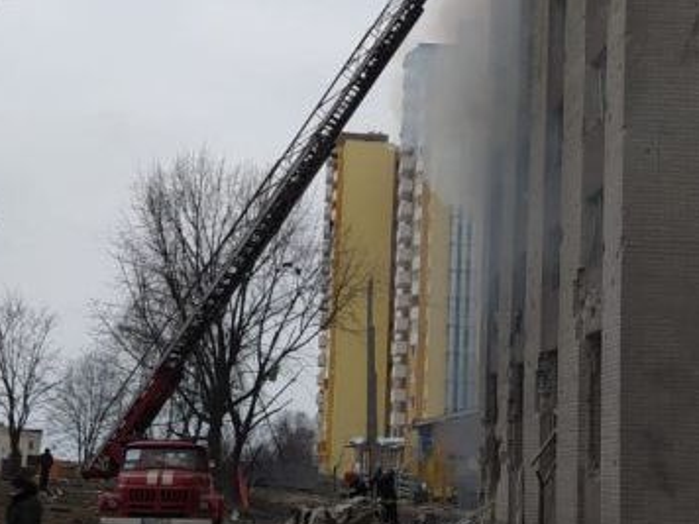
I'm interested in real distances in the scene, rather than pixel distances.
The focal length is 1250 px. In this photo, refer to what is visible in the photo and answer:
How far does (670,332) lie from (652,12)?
442cm

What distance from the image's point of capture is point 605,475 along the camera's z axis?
1690 cm

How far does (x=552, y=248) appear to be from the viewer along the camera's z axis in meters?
22.5

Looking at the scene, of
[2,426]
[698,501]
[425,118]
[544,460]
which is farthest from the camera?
[2,426]

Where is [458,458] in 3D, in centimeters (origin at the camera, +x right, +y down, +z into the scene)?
(504, 908, 5811)

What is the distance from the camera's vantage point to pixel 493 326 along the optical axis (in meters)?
28.5

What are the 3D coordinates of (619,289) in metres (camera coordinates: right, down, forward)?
(3.57, 0.36, 16.59)

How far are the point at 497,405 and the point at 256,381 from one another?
985cm

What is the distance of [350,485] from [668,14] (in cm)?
1034

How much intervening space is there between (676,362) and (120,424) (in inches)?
448

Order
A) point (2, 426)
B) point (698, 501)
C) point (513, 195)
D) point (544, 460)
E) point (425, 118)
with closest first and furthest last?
point (698, 501)
point (544, 460)
point (513, 195)
point (425, 118)
point (2, 426)

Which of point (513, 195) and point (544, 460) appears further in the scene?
point (513, 195)

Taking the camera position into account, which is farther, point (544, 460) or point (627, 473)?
point (544, 460)

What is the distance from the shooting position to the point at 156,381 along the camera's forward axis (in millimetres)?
23583

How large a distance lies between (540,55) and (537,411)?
681 centimetres

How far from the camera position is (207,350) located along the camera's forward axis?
34.3 meters

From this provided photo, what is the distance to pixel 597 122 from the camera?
19.5 meters

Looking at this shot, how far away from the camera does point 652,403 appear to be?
1633cm

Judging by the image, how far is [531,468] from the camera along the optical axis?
22.3 m

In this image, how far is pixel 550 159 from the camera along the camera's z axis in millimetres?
23021

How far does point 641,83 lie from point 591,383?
466 cm

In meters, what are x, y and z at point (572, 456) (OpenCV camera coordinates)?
(3.37, 2.94, 19.00)

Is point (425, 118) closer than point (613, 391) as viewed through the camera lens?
No
